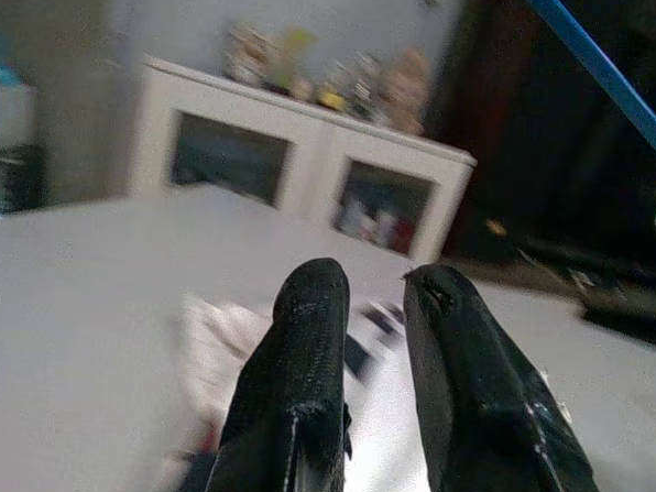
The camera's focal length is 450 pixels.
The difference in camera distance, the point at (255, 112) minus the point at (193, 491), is seven hundred twenty-nine millimetres.
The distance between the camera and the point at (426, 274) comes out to eighty-four millimetres.
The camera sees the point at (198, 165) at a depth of nine hundred fifty-four millimetres.
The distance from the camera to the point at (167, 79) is eight hundred sixty-five millimetres.
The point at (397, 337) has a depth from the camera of three hundred twenty-three millimetres.
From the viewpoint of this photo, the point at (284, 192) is nine hundred ninety-nine millimetres away.
